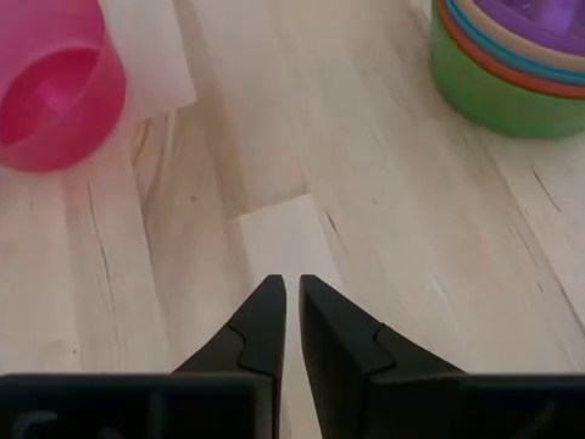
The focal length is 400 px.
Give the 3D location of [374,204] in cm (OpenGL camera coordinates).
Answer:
(4.1, 0.8, -20.3)

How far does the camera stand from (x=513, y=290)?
0.605ft

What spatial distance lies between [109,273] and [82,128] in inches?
3.24

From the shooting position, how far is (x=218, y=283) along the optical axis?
0.648 ft

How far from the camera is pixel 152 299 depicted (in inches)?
7.80

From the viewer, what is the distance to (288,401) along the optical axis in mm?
177

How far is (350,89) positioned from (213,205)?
0.330 feet

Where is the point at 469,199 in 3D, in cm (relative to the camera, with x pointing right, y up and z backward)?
(8.6, 1.0, -20.0)

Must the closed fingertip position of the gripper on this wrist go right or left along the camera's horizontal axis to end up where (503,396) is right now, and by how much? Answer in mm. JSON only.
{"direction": "right", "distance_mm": 18}

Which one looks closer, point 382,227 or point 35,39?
point 382,227

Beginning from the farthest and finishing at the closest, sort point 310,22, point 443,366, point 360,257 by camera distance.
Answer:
point 310,22
point 360,257
point 443,366

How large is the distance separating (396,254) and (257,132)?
10.0 centimetres

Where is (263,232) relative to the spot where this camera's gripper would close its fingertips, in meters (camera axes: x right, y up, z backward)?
(-0.016, 0.013, -0.094)

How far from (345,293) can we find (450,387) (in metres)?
0.149

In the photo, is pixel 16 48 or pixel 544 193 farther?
pixel 16 48

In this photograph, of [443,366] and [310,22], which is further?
[310,22]

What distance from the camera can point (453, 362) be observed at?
17.7 cm

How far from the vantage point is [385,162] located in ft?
0.688

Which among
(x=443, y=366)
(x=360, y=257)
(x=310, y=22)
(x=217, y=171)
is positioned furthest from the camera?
(x=310, y=22)

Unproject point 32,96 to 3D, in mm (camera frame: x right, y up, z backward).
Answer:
(-174, 82, -248)

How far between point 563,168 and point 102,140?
24.8 cm

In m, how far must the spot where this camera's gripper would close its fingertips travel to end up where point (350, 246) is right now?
0.092

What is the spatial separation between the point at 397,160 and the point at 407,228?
3.7 cm

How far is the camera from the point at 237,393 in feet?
0.113

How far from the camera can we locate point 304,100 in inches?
8.92

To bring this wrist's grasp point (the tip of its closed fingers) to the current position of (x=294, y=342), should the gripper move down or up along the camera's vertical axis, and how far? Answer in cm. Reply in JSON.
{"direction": "down", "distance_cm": 3.8}

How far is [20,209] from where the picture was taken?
8.77 inches
